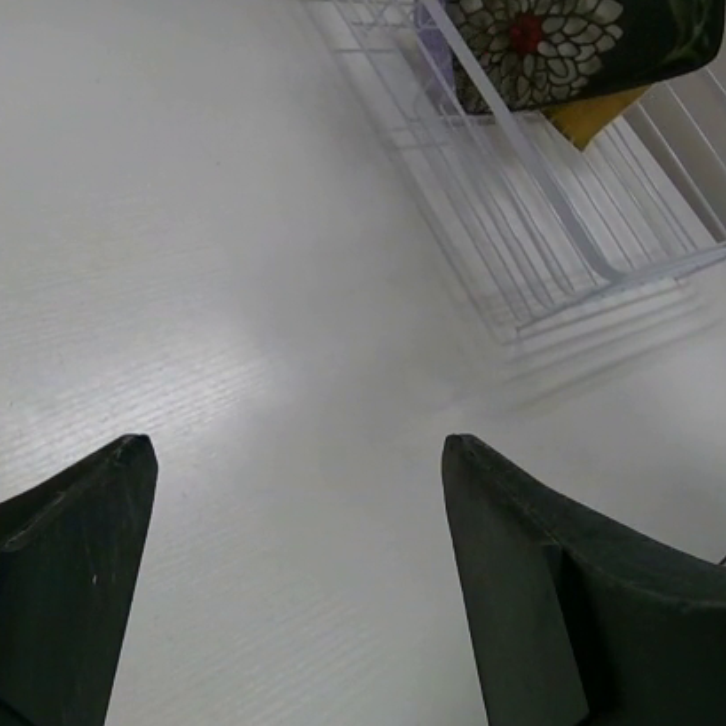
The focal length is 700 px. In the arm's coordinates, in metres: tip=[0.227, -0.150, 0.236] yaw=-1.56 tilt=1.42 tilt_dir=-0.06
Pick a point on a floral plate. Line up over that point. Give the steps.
Floral plate: pixel (567, 7)
Where the gripper would land: (123, 622)
Offset right in the image ≈ 0.209 m
Offset up in the image ≈ 0.368 m
Image right, in the arm's axes = (cos(yaw), sin(yaw)) = (cos(-1.56), sin(-1.56)) = (0.011, -1.000)
Image up, in the arm's axes = (-sin(yaw), cos(yaw)) = (1.000, 0.011)
Move = offset right · image right + offset up · image up = 0.209 · (0.011, -1.000) + 0.368 · (1.000, 0.011) = (0.370, -0.205) m
Target = tip + move = (0.227, -0.150) + (0.370, -0.205) = (0.597, -0.355) m
Length of the move = √(0.370² + (-0.205)²) = 0.423 m
Lined up before the move (within 0.02 m)? 0.423 ≥ 0.02, so no
